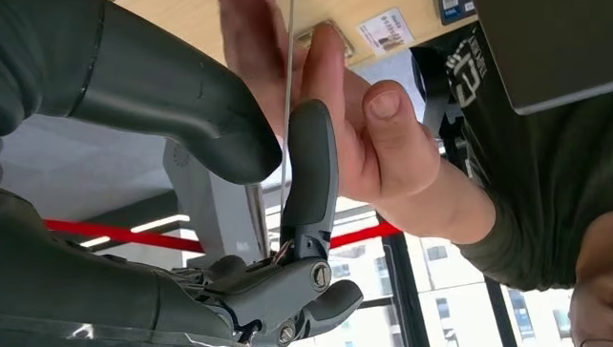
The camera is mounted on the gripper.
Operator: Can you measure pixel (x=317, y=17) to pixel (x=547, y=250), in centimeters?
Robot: About 48.7 cm apart.
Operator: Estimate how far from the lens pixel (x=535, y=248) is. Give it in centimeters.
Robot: 63.1 cm.
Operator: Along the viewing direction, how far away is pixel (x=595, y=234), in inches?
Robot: Around 22.9 in.
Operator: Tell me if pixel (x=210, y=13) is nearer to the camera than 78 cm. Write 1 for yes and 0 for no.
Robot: 1
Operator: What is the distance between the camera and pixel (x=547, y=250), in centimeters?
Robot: 63.2 cm from the camera.
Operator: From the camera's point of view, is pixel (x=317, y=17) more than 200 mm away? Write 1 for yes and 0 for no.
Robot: 1
